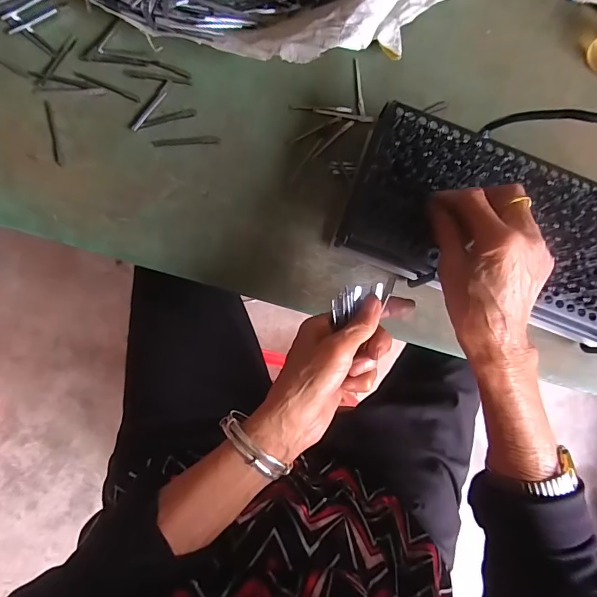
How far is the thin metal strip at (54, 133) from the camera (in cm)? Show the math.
Edge pixels: (47, 100), (59, 166)
Physical size ≈ 6.8 cm
Size in the image = √((59 - 47)² + (166 - 100)²) = 67 px
Focal length ≈ 390 px
Distance = focal length × physical size / size in the image = 390 × 6.8 / 67 = 39.6 cm
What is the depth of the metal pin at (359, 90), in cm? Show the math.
Edge pixels: (353, 57), (362, 115)
Physical size ≈ 6.6 cm
Size in the image = √((362 - 353)² + (115 - 57)²) = 59 px
Distance = focal length × physical size / size in the image = 390 × 6.6 / 59 = 43.6 cm
